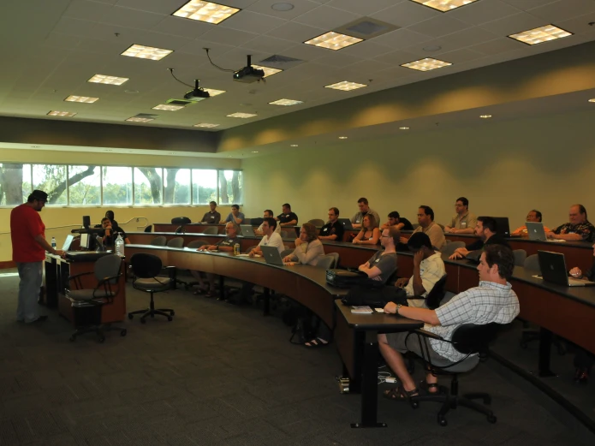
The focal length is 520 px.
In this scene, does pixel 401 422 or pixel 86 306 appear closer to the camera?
pixel 401 422

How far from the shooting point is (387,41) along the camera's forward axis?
6.34m

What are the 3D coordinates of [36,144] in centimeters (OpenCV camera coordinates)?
(-617, -186, 1221)

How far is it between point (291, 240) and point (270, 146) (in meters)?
4.91

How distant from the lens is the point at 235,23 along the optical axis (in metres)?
5.69

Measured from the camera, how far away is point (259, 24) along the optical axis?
18.8ft

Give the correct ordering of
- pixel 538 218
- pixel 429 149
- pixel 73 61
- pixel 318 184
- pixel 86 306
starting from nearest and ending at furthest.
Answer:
pixel 86 306
pixel 73 61
pixel 538 218
pixel 429 149
pixel 318 184

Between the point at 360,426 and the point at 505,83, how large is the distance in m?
5.77

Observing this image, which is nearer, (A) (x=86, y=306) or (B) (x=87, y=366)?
(B) (x=87, y=366)

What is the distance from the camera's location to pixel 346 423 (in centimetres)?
365

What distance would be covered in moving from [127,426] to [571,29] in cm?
608

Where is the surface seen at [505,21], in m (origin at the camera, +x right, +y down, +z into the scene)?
(2.26, -2.19, 5.65)

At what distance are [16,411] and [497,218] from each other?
21.2 ft

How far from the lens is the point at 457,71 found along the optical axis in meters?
7.96

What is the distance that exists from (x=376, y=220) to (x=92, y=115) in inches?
269

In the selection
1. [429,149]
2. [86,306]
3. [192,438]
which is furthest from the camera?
[429,149]

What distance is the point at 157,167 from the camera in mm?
15882

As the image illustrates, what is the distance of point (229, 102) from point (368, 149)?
3.94 metres

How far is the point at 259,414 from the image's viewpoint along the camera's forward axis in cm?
379

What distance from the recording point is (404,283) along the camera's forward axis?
17.6 feet

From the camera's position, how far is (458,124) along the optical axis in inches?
395

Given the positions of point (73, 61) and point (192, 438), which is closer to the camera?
point (192, 438)

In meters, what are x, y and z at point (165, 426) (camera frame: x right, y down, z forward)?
(-0.91, 1.41, 3.59)
